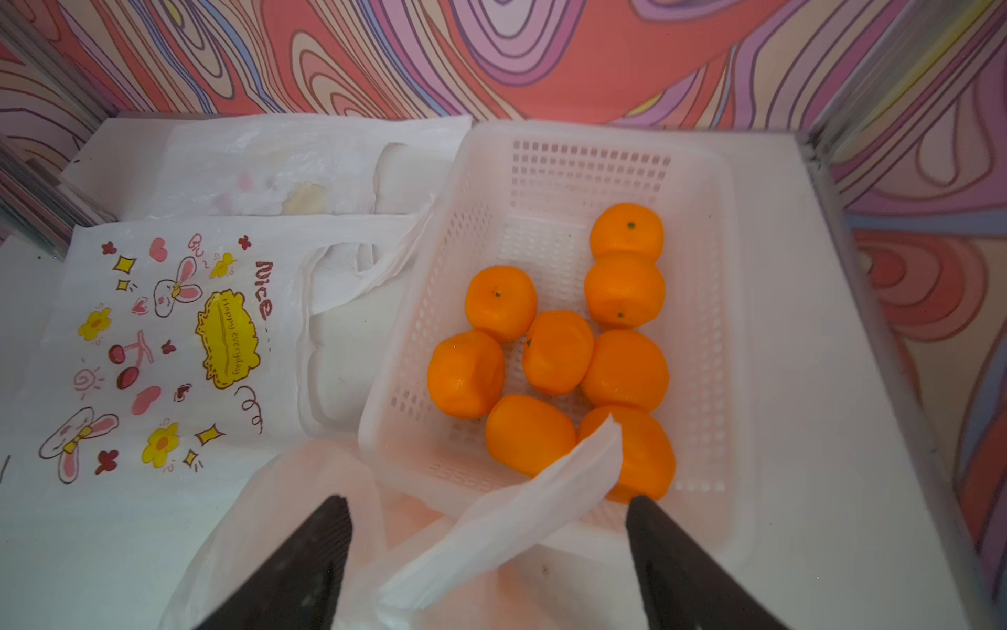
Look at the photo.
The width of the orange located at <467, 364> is 7.0 cm.
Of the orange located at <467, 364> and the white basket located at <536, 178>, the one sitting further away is the white basket.
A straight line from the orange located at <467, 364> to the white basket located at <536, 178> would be 23.4 cm long.
